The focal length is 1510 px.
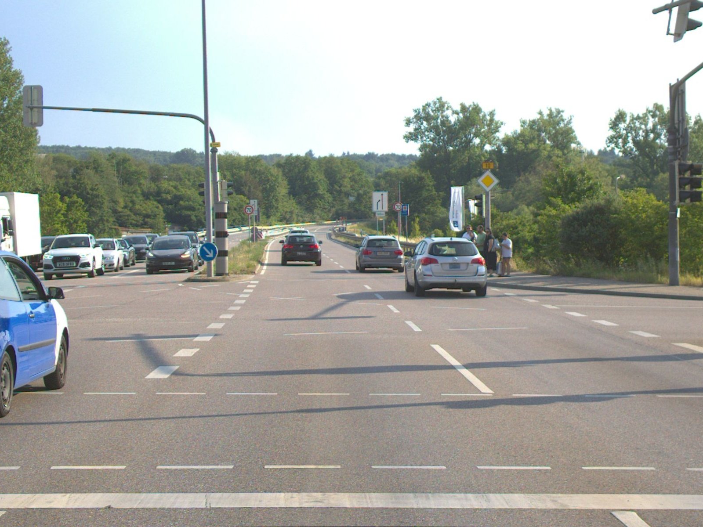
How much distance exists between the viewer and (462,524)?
26.4ft

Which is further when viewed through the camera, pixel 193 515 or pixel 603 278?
pixel 603 278

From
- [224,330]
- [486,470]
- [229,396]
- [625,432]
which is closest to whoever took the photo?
[486,470]

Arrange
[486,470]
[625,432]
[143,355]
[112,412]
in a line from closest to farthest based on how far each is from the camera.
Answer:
[486,470]
[625,432]
[112,412]
[143,355]

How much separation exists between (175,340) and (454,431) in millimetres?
10668

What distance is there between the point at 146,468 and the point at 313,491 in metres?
1.45

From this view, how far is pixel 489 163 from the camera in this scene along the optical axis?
5387 centimetres

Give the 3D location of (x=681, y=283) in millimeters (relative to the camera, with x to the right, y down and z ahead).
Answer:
(9038, 553, 41308)

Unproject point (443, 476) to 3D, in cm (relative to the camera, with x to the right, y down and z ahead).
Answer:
(59, 136, 965)

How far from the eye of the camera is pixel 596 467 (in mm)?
10268

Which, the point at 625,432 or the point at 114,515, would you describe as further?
the point at 625,432

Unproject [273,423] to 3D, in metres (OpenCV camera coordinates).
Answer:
(-0.66, 1.33, 12.59)

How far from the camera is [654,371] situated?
17657 millimetres

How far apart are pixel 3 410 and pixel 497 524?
5564 millimetres

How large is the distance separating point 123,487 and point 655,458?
3817 millimetres

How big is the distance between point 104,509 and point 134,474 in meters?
1.21

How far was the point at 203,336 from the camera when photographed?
76.2 feet

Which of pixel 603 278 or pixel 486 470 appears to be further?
pixel 603 278

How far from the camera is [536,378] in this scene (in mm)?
16609

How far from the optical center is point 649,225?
4545cm

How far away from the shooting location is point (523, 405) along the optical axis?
13.9 meters

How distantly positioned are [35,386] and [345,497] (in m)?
5.50

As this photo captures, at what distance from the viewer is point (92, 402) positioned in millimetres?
13983
